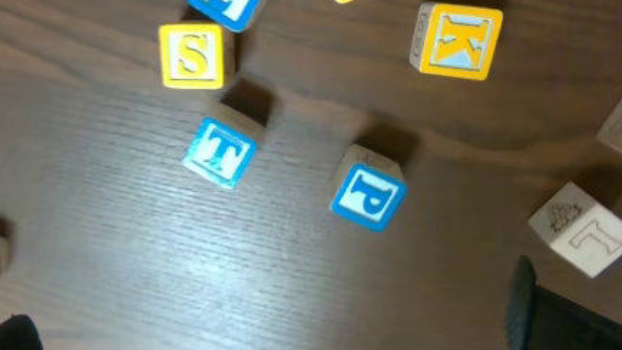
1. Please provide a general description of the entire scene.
Several lettered toy blocks lie scattered across a dark brown wooden surface. Some have coloured faces, while others are plain wood. Dark parts, probably the fingers of a gripper, are visible at the lower corners of the photo.
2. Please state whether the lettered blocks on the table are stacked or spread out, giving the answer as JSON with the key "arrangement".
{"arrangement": "spread out"}
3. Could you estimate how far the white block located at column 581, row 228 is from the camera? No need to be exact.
Approx. 247 mm.
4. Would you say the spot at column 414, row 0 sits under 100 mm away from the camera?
Nope.
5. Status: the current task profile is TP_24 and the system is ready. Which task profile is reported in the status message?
The reported task profile is TP_24.
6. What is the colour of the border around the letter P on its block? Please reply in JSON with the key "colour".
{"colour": "blue"}
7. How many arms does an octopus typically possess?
An octopus typically possesses eight arms.
